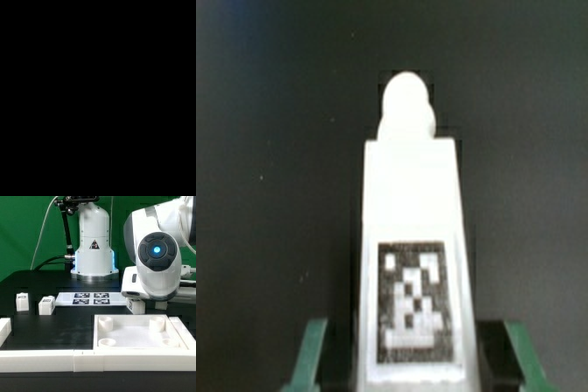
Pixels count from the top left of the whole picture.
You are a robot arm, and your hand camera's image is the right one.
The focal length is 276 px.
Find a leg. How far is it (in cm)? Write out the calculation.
Location: (413, 201)
Opposite edges: (363, 231), (463, 231)
Span in pixels = 463 − 363 = 100 px
Actual span ≈ 2.5 cm
Depth = focal length × actual span ÷ span in pixels = 276 × 2.5 ÷ 100 = 6.9 cm
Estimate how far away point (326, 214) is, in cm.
12.1
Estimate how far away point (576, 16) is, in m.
0.166
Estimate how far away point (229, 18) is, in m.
0.170
